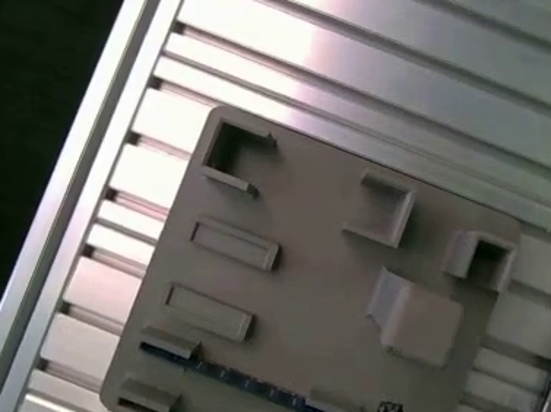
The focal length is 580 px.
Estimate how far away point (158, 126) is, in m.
0.381
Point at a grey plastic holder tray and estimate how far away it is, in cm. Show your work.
Position in the image: (322, 287)
Endpoints: (155, 252), (464, 372)
Size in pixels = sqrt((464 - 155)^2 + (372 - 252)^2) = 331 px
True size ≈ 21.3 cm
Depth = focal length * true size / size in pixels = 580 * 21.3 / 331 = 37.3 cm
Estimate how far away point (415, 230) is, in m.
0.374
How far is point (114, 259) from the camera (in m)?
0.378
